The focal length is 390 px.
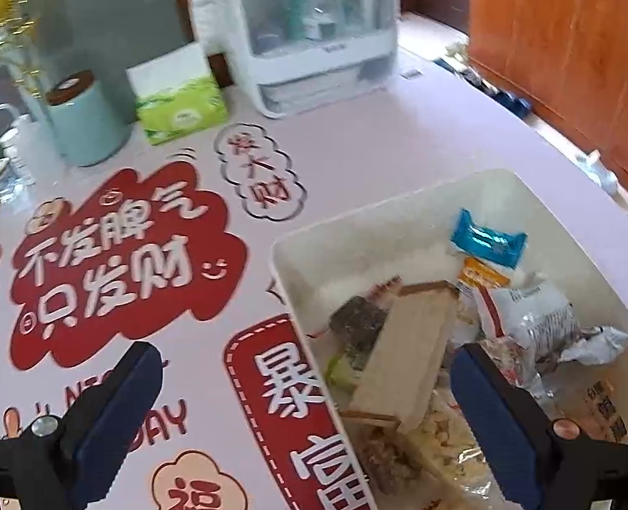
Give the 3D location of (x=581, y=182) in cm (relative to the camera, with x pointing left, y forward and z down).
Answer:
(-37.1, 43.2, -9.7)

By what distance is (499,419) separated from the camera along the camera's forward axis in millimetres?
81

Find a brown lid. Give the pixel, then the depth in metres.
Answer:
(70, 89), 0.457 metres

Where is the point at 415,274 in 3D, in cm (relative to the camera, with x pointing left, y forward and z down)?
(-9.9, 36.5, 1.9)

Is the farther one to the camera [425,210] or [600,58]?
[600,58]

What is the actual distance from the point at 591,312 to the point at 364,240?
0.712ft

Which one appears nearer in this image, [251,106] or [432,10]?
[251,106]

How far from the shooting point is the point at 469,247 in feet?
1.160

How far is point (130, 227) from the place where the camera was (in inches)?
17.62

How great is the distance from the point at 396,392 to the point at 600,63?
1800mm

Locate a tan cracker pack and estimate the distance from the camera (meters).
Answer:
[405, 357], 0.261 meters

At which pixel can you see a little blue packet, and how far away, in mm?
(489, 239), 345 mm

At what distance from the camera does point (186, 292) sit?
0.382 m

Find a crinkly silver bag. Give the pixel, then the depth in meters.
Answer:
(530, 319), 0.262 meters

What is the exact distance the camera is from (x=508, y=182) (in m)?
0.333

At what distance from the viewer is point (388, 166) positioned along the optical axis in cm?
47.1

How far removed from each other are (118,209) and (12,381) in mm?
266

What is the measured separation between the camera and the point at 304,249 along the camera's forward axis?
12.43 inches

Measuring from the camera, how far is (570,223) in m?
0.393

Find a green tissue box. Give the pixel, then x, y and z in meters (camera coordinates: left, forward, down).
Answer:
(179, 100), at (0.199, 0.515, -0.229)

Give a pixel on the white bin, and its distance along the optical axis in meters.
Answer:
[436,200], 0.336 meters

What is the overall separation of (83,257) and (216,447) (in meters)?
0.295

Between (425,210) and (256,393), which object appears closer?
(256,393)
